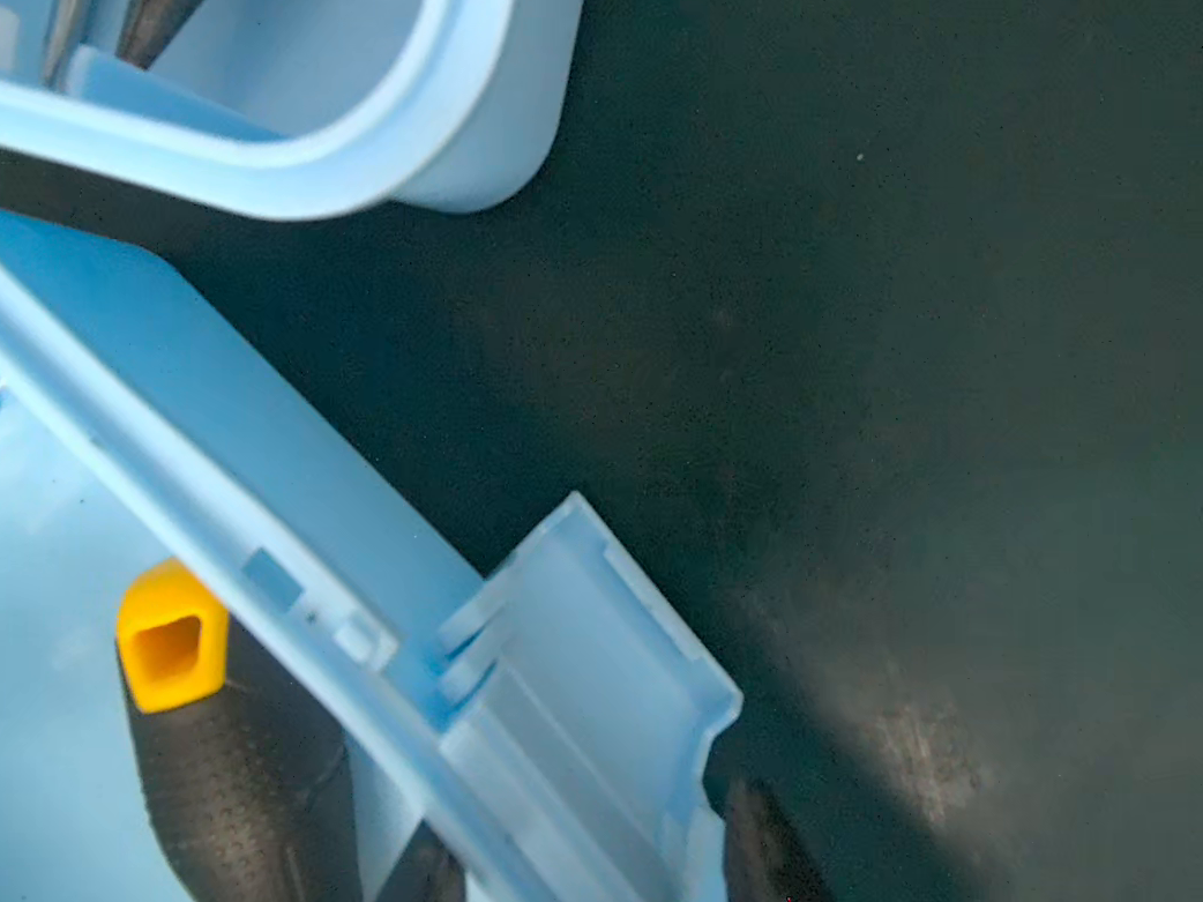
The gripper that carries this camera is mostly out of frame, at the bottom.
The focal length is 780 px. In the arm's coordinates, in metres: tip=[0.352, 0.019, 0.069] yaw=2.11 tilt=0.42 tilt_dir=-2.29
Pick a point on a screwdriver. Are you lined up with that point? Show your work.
Screwdriver: at (240, 744)
Where the gripper would land: (570, 849)
Gap right in the image ≈ -0.062 m
Gap up in the image ≈ -0.006 m, ignoring height (the point only appears above the landing spot because of the viewpoint)
Image right, in the arm's axes = (cos(yaw), sin(yaw)) = (cos(2.11), sin(2.11)) = (-0.513, 0.858)
Image up, in the arm's axes = (-sin(yaw), cos(yaw)) = (-0.858, -0.513)
Move = gap right × image right + gap up × image up = -0.062 × (-0.513, 0.858) + (-0.006) × (-0.858, -0.513) = (0.037, -0.050) m
Target = tip + move = (0.352, 0.019) + (0.037, -0.050) = (0.389, -0.031) m
Length of the move = √(0.037² + (-0.050)²) = 0.062 m
Lined up (within 0.02 m)? 0.062 ≥ 0.02, so no
